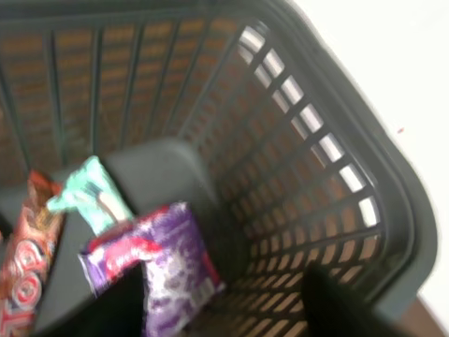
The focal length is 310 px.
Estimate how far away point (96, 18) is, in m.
0.22
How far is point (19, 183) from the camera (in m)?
0.35
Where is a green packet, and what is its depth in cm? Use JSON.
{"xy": [89, 196], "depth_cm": 35.3}
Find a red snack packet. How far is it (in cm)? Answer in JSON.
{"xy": [10, 308], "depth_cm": 29.2}
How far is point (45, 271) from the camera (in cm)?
31.9
